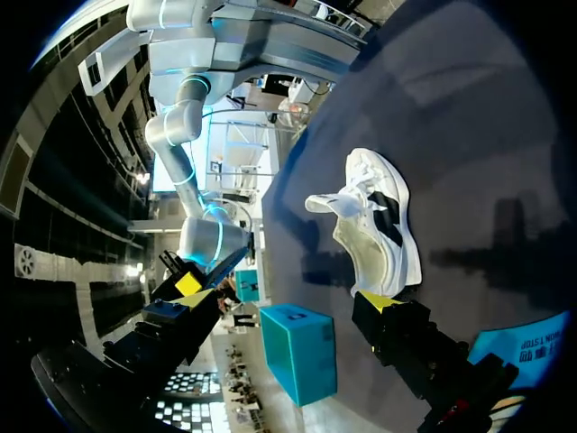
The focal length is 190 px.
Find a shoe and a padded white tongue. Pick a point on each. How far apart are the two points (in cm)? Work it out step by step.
Shoe: at (371, 205), depth ≈ 27.9 cm
Padded white tongue: at (343, 205), depth ≈ 25.7 cm
Difference across the image ≈ 5.4 cm
Depth difference = 27.9 − 25.7 = 2.2 cm
Distance = √(difference across the image² + depth difference²) = √(5.4² + 2.2²) = 5.8 cm
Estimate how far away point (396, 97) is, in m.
0.273
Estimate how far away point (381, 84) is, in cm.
29.7
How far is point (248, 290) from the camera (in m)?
1.560
